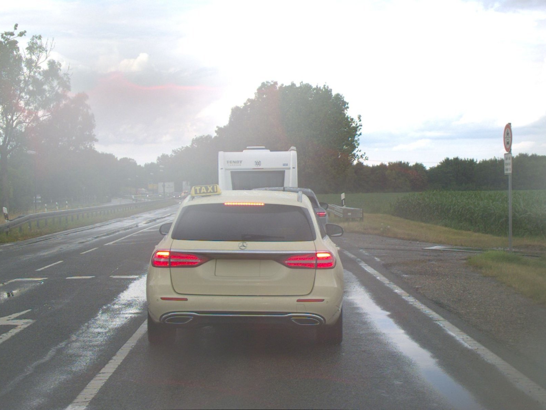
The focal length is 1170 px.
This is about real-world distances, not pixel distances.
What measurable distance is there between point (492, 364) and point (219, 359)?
233 cm

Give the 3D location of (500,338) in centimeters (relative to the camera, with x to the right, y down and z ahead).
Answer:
(241, 140, 1241)

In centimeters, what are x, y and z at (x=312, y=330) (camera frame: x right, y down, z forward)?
(33, 106, 996)

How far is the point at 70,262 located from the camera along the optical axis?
24428 millimetres

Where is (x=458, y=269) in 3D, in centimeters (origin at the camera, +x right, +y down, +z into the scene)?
(352, 121, 2231)

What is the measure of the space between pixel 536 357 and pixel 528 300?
6.20 meters

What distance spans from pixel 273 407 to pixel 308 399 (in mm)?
456

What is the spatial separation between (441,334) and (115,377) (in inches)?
161

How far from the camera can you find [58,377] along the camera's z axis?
9.50 m

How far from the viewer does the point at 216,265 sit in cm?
1007

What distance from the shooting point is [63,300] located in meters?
16.0

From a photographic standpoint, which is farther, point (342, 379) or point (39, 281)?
point (39, 281)

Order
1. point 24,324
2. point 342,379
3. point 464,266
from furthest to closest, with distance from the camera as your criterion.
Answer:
point 464,266 > point 24,324 > point 342,379

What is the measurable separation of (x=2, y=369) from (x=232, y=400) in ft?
7.98

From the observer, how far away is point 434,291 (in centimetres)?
1772

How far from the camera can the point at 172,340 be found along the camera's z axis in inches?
392

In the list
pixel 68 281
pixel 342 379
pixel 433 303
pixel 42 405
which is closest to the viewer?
pixel 42 405

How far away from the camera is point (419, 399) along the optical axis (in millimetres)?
8531

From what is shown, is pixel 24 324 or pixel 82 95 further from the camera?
pixel 82 95

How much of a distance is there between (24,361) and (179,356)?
1405mm

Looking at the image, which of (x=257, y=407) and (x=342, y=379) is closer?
(x=257, y=407)

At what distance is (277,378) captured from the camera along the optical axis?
379 inches

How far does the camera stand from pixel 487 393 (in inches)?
344
